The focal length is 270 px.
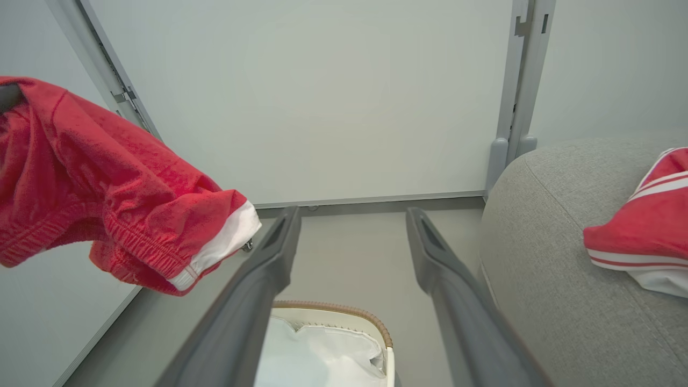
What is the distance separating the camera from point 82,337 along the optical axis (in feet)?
1.751

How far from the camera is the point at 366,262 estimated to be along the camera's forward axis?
2.335 ft

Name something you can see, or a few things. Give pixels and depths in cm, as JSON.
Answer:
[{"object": "basket", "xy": [344, 312], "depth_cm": 44.3}]

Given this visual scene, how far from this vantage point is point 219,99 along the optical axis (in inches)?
27.73

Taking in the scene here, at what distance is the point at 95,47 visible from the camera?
1.982ft

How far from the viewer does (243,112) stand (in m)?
0.717

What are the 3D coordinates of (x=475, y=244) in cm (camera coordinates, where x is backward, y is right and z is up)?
(-69.3, 34.6, -13.6)

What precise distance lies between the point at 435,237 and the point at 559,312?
0.916 ft

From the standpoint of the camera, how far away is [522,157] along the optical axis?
42.6 cm

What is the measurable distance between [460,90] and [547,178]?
34.2cm

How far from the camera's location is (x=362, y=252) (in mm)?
741

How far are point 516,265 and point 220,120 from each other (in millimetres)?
762

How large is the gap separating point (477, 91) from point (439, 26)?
16.9 centimetres

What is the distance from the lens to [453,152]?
2.301ft

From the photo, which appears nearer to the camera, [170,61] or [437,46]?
[437,46]

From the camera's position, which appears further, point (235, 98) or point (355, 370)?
point (235, 98)

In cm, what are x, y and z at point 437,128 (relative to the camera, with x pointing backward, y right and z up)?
(-67.1, 23.9, 16.3)

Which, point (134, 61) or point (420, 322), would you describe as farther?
point (134, 61)
